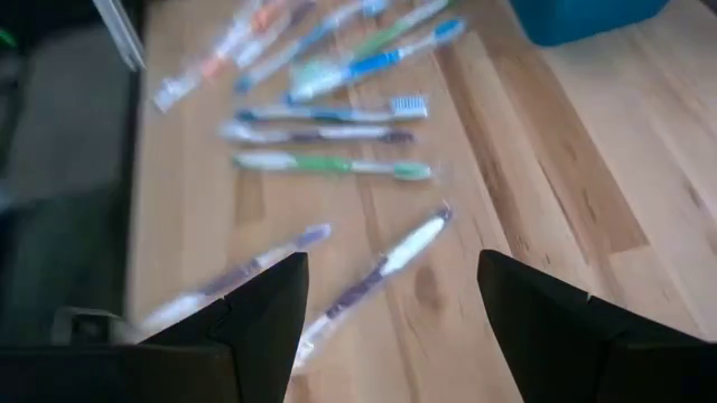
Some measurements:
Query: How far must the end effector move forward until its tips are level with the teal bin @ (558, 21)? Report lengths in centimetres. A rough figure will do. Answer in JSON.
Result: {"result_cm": 22}
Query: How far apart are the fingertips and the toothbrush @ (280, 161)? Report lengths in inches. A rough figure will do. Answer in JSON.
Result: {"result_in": 9}
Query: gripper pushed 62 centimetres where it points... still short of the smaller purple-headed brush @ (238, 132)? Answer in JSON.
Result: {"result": false}
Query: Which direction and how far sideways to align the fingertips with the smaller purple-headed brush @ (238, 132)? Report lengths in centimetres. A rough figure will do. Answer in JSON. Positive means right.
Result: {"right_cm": -13}
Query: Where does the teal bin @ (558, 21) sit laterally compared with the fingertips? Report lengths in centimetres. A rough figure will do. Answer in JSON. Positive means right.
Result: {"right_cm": 14}
